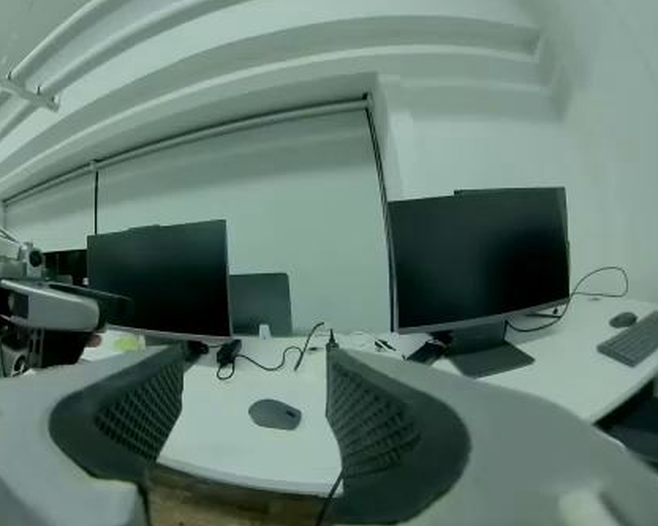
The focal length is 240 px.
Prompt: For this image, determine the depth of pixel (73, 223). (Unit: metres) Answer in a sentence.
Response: The camera sees pixel (73, 223) at a depth of 1.097m.

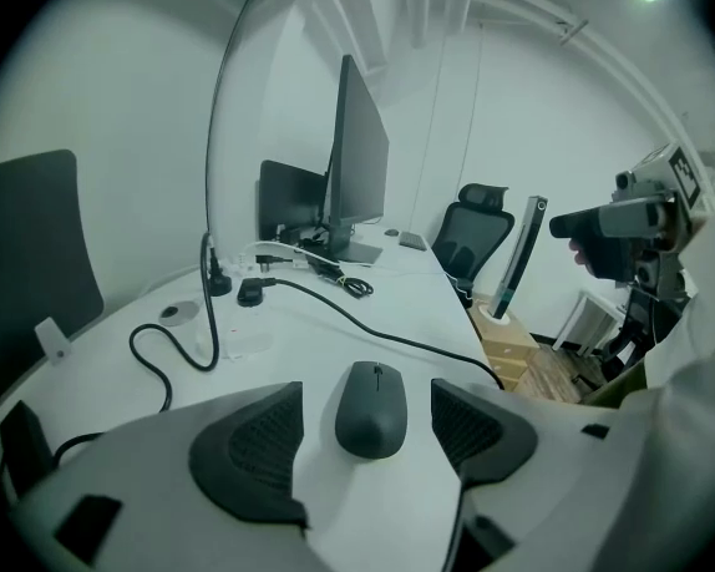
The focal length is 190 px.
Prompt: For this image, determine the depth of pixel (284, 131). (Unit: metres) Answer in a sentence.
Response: The camera sees pixel (284, 131) at a depth of 0.521m.

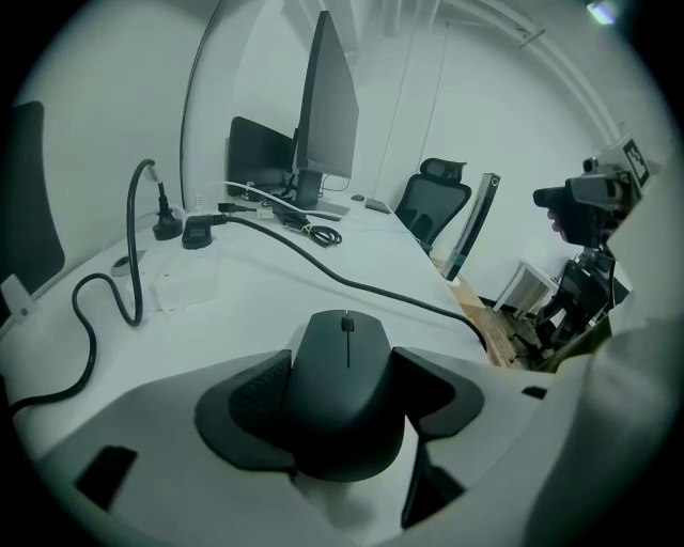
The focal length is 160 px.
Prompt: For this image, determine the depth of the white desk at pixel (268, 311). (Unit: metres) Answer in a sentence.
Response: The camera sees the white desk at pixel (268, 311) at a depth of 0.135m.

